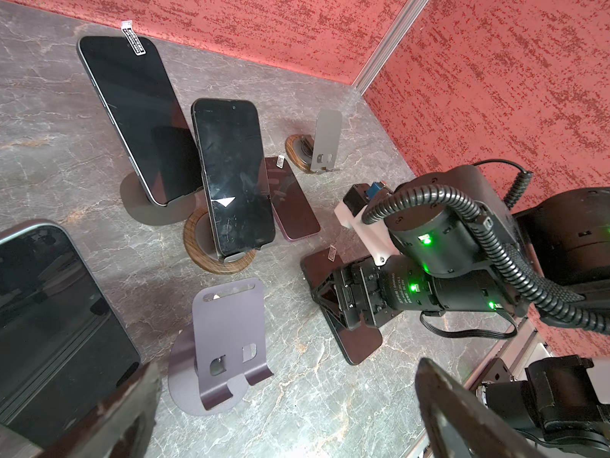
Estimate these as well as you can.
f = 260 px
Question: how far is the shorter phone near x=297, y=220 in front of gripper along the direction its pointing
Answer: The approach-axis offset between the TCP and the shorter phone near x=297, y=220 is 30.5 cm.

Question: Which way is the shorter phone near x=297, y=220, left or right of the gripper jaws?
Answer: Compared with the jaws, the shorter phone near x=297, y=220 is off to the right.

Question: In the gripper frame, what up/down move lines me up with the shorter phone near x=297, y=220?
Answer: The gripper's vertical error to the shorter phone near x=297, y=220, expressed in its own frame, is 8.5 cm down.

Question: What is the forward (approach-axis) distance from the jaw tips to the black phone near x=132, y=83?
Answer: Only counting the approach direction, the black phone near x=132, y=83 is forward of the fingertip plane by 21.4 cm.

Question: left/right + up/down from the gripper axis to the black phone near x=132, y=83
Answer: The alignment correction needed for the black phone near x=132, y=83 in the gripper's frame is 14.3 cm left and 9.2 cm up.

